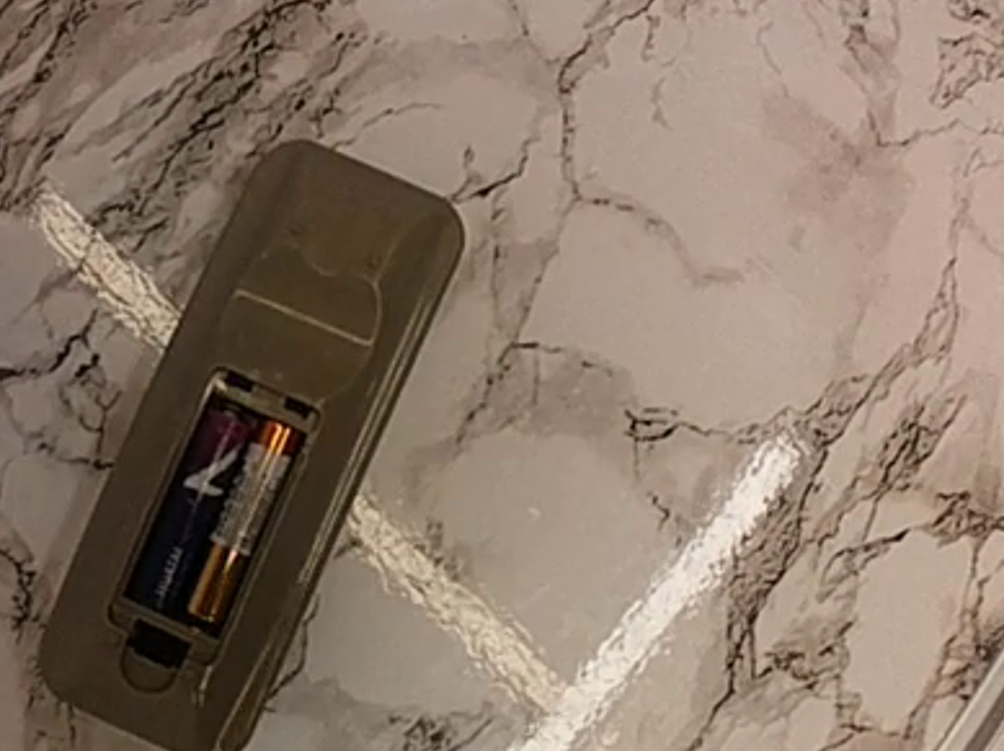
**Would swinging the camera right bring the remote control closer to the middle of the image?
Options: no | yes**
no

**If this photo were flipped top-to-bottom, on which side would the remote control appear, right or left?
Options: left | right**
left

